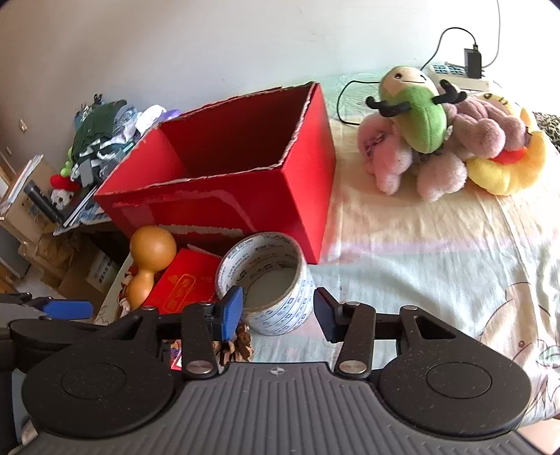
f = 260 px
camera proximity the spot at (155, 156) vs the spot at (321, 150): the spot at (321, 150)
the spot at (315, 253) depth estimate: 26.2 centimeters
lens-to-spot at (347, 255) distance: 26.7 centimeters
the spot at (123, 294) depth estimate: 26.7 centimeters
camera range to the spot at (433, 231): 25.0 centimeters
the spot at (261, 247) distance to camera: 25.4 centimeters
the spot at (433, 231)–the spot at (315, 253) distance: 13.3 centimeters
